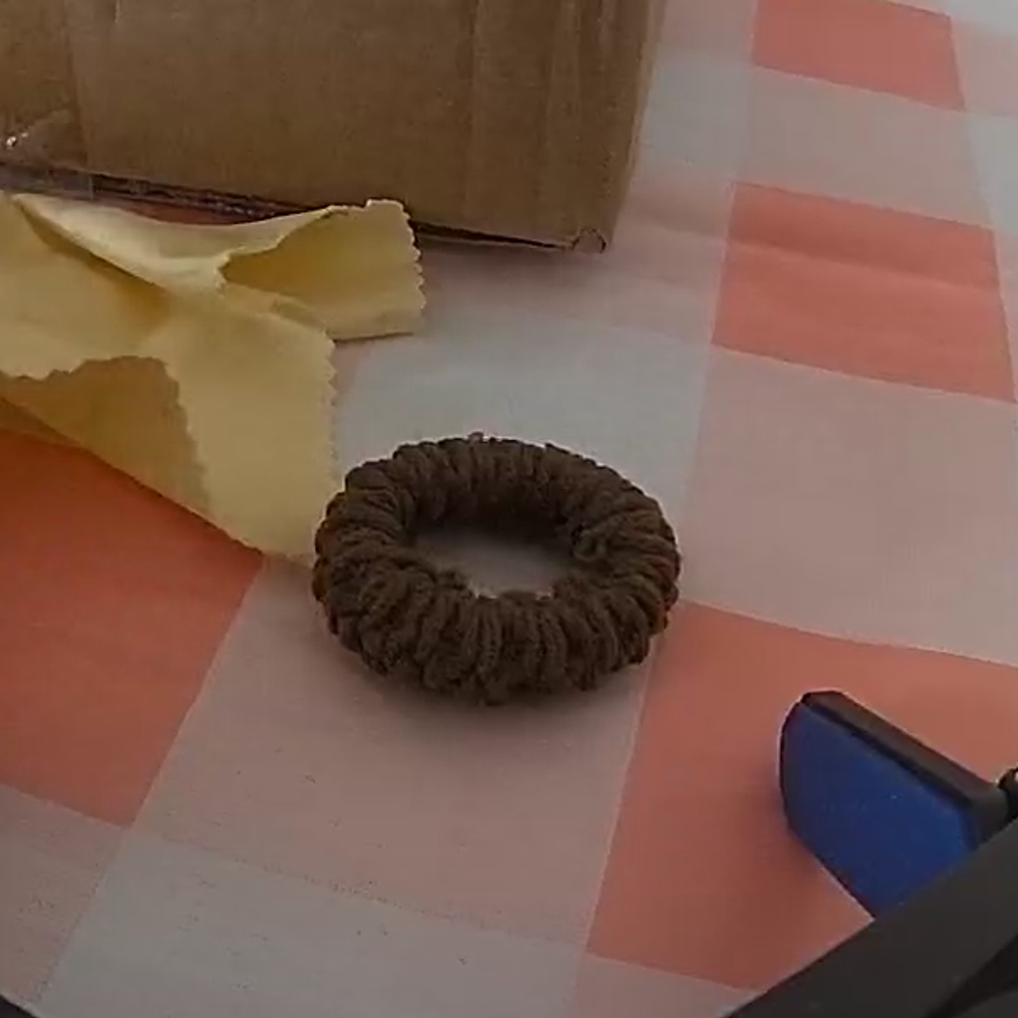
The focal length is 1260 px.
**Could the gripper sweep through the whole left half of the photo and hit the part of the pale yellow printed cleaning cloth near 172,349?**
yes

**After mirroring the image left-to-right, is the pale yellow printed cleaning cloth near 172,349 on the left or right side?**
right

